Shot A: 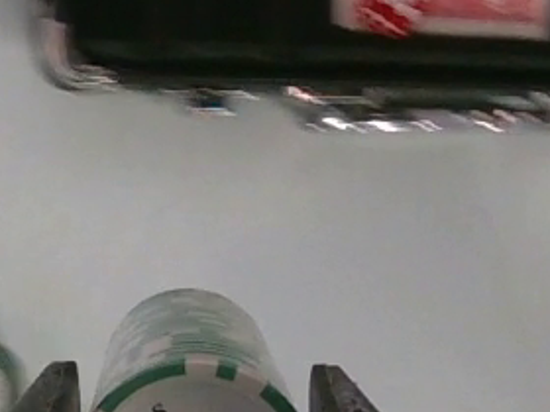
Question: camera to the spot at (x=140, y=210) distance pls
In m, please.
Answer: approximately 0.309 meters

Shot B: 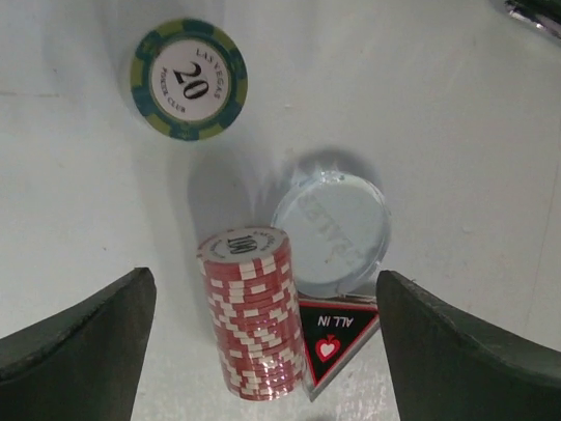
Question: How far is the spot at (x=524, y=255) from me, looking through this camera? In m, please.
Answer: approximately 0.284 meters

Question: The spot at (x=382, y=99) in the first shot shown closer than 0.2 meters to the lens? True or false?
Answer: false

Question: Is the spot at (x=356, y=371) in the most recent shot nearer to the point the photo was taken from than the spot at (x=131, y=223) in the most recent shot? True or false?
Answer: false

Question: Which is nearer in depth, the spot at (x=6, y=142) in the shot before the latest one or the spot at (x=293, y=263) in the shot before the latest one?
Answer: the spot at (x=6, y=142) in the shot before the latest one

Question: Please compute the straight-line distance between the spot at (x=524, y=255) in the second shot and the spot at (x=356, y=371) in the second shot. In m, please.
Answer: approximately 0.130 meters

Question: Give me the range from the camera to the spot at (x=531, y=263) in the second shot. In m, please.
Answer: approximately 0.288 meters

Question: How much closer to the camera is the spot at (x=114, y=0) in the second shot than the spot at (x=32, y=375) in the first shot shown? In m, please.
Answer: 0.132 meters

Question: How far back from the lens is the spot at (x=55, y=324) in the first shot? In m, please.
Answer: approximately 0.299 meters

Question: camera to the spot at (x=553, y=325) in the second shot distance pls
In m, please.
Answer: approximately 0.315 meters

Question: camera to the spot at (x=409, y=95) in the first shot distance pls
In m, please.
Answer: approximately 0.309 meters

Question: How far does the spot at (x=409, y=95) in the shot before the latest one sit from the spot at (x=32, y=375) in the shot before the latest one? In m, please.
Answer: approximately 0.169 meters

